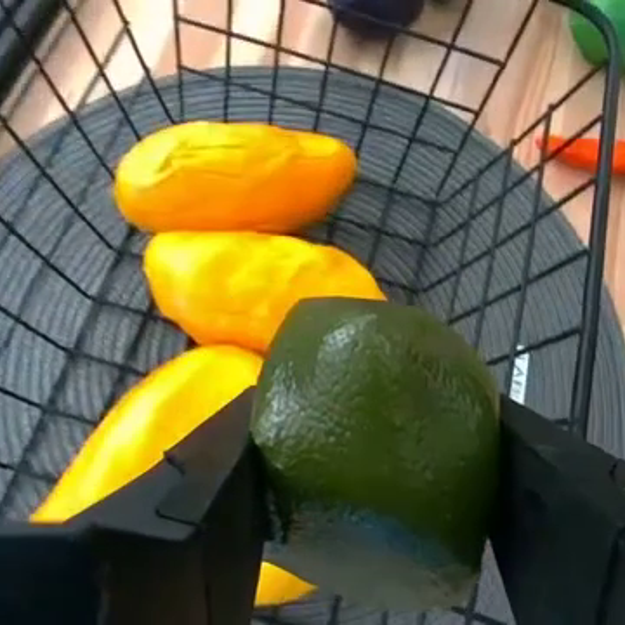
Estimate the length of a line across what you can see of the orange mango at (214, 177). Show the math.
True span ≈ 11.1 cm
Opposite edges: (115, 177), (355, 177)
Span in pixels = 355 − 115 = 240 px
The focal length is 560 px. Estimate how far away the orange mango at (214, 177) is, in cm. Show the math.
Depth = focal length × true span ÷ span in pixels = 560 × 11.1 ÷ 240 = 25.9 cm
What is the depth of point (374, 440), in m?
0.080
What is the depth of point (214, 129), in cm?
25.9
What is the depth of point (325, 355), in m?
0.084
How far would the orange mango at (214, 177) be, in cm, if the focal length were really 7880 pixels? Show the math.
Depth = focal length × true span ÷ span in pixels = 7880 × 11.1 ÷ 240 = 364.4 cm
